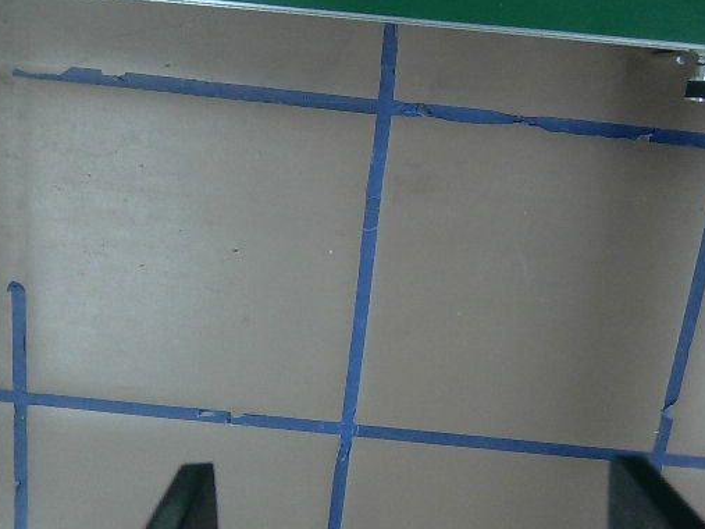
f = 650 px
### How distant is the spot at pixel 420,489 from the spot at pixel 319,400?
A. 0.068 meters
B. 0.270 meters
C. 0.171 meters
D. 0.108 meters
D

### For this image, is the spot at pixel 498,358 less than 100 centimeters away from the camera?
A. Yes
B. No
A

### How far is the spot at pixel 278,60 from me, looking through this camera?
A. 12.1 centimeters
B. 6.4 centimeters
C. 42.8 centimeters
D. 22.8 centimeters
C

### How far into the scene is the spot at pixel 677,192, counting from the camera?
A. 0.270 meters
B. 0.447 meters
B

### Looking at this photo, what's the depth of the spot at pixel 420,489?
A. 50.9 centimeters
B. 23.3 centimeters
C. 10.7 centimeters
A

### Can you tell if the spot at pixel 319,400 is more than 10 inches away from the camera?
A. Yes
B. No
A

